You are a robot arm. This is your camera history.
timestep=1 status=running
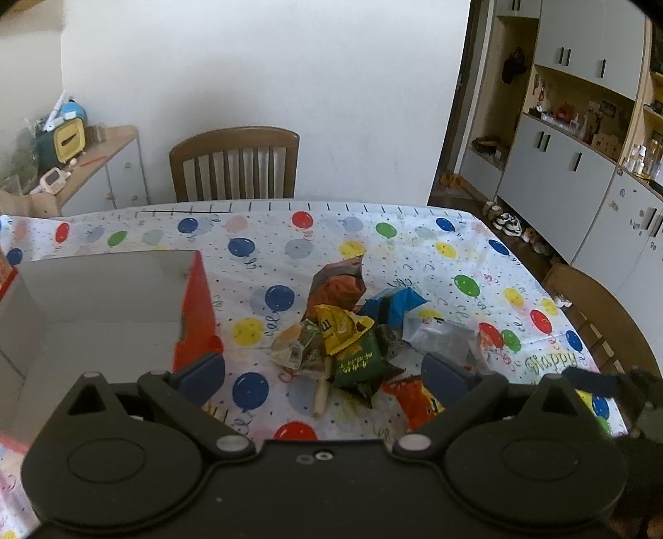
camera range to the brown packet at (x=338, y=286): 33cm
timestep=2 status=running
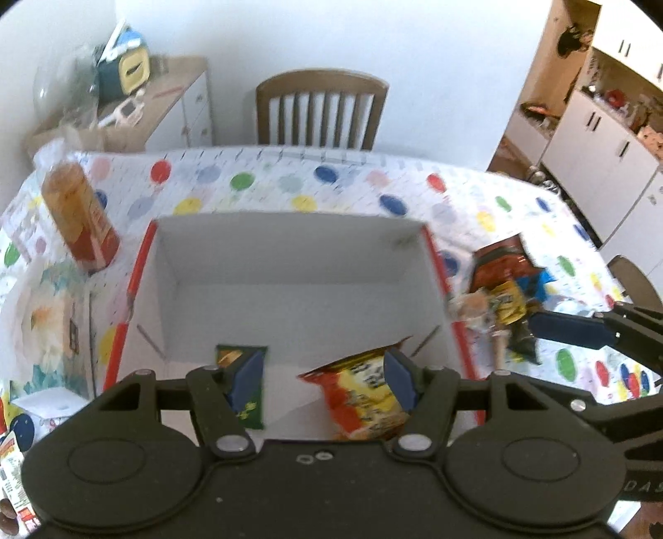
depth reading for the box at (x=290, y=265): 33cm
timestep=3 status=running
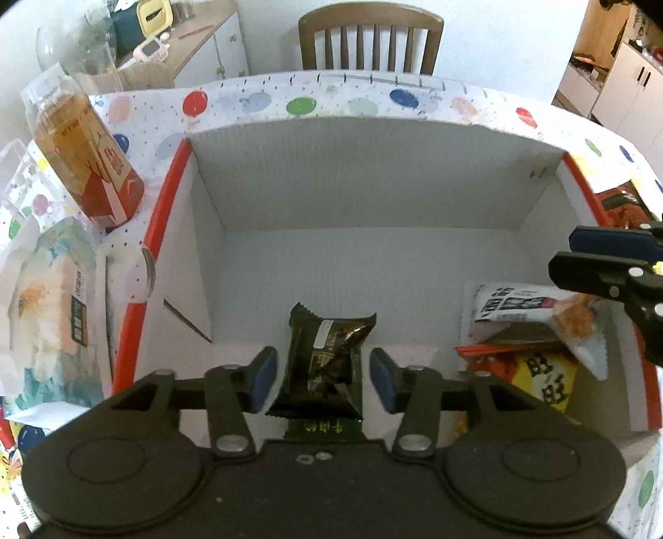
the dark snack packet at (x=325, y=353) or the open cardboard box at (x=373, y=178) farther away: the open cardboard box
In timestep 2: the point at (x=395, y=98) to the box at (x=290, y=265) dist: 100cm
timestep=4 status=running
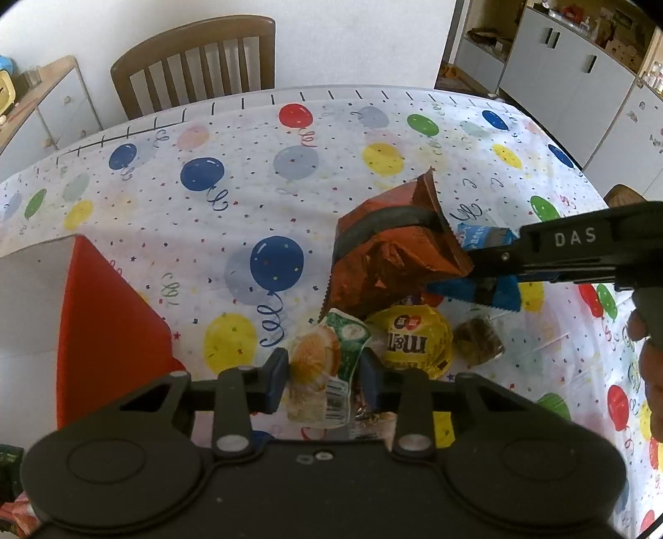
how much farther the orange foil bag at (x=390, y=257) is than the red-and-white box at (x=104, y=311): 5cm
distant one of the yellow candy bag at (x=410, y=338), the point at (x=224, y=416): the yellow candy bag at (x=410, y=338)
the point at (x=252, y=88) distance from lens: 75cm
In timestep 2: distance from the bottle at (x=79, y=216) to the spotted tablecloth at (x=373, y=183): 44cm
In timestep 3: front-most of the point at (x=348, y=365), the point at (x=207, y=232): the point at (x=348, y=365)
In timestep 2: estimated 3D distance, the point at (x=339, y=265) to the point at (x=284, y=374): 13cm
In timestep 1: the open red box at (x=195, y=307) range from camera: 26cm
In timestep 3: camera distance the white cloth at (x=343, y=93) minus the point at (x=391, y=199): 13cm
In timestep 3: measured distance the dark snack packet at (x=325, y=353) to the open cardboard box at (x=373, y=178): 12cm
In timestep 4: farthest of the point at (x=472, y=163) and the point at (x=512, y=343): the point at (x=472, y=163)
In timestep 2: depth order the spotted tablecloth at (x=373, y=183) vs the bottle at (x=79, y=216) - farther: the spotted tablecloth
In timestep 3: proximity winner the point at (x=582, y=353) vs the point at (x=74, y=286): the point at (x=582, y=353)
